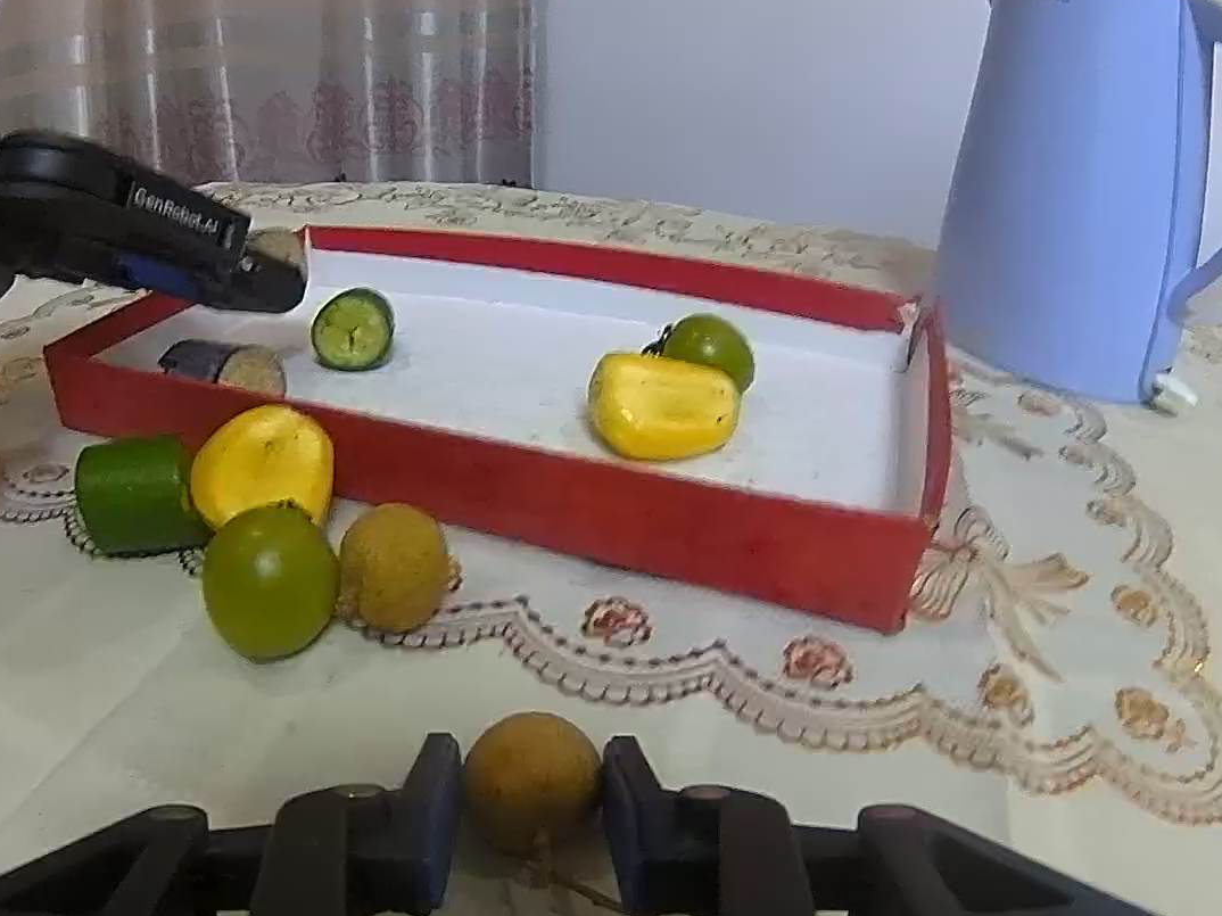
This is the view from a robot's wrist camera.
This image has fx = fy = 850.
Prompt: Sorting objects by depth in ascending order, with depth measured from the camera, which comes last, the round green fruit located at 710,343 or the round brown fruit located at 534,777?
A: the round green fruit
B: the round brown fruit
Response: A

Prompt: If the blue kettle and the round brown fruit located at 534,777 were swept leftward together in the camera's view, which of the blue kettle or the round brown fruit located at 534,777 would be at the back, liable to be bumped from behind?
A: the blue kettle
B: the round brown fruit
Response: A

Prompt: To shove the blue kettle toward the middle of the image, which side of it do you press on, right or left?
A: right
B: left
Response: A

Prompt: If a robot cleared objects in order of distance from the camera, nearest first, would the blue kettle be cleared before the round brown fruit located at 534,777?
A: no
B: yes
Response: A

